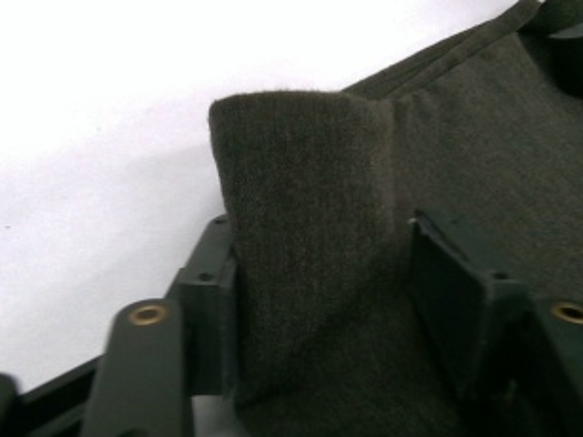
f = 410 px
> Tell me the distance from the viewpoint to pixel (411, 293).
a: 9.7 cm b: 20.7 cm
a: 9.7 cm
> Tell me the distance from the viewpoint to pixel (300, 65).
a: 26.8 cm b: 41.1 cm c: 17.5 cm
c: 17.5 cm
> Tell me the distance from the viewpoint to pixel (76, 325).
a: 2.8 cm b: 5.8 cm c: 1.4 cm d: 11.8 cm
d: 11.8 cm
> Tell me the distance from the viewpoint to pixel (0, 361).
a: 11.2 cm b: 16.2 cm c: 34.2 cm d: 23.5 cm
a: 11.2 cm
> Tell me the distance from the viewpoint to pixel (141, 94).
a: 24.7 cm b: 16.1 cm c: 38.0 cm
b: 16.1 cm
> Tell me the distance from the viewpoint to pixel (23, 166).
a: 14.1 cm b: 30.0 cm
a: 14.1 cm
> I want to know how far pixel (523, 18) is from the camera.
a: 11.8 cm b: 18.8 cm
b: 18.8 cm
